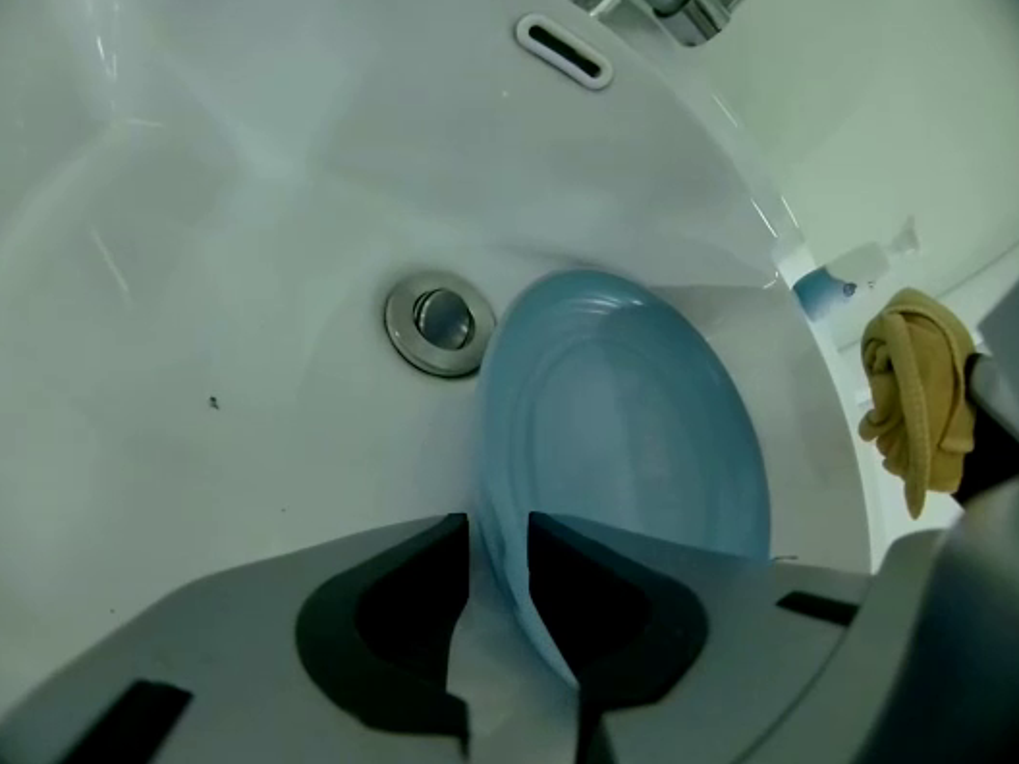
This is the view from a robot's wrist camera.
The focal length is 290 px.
- Any idea how wide the drain at (440, 323) is, in mm?
- Around 54mm.
